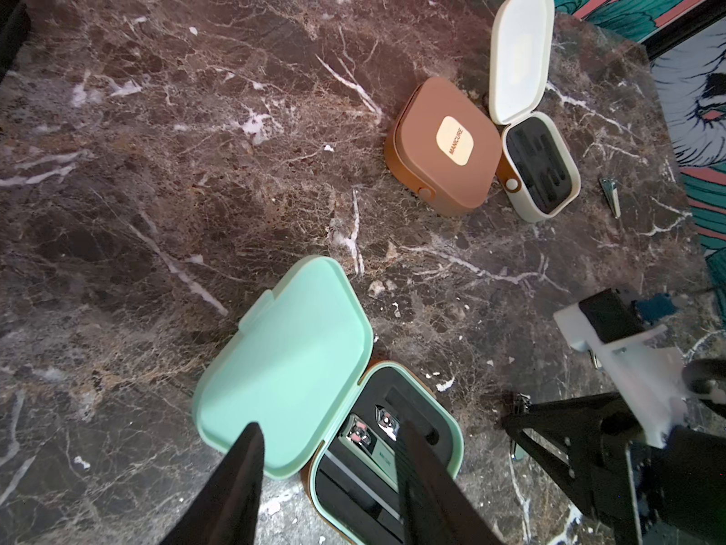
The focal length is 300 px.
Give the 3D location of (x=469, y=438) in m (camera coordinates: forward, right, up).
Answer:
(0.287, 0.092, -0.137)

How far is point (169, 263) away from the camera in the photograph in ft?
0.633

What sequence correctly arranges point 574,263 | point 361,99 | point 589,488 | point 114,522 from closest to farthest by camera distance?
point 114,522, point 589,488, point 361,99, point 574,263

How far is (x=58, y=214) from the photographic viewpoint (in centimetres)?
16.7

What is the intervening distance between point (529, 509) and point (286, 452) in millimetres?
252

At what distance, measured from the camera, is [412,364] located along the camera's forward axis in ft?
0.890

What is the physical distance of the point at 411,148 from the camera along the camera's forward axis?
273 millimetres

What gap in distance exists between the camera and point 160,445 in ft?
0.579

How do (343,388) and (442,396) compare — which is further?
(442,396)

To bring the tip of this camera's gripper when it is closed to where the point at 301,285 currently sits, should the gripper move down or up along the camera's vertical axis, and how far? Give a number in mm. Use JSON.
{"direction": "up", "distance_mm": 42}

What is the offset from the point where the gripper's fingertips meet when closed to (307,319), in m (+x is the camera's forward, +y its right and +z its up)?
(0.076, -0.021, 0.024)

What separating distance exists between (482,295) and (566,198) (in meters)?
0.174

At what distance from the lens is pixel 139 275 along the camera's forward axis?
0.601 feet

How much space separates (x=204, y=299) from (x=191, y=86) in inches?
6.07

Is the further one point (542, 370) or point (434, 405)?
point (542, 370)

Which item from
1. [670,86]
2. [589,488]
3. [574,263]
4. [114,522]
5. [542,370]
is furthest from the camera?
[670,86]

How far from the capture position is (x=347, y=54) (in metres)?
0.292

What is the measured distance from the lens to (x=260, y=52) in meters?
0.249

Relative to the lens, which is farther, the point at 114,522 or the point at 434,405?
the point at 434,405

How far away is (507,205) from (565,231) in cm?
9.6

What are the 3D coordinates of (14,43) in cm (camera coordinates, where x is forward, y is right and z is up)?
(16.1, -21.7, 13.4)

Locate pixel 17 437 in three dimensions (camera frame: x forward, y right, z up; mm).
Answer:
(145, -187, -84)

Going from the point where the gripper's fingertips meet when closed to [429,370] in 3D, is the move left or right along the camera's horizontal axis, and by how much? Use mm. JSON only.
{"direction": "right", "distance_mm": 68}

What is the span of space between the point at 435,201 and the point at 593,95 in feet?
1.268

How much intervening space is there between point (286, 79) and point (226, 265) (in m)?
0.162

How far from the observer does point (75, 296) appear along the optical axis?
0.543 ft

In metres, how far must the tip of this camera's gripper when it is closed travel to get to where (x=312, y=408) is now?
0.115
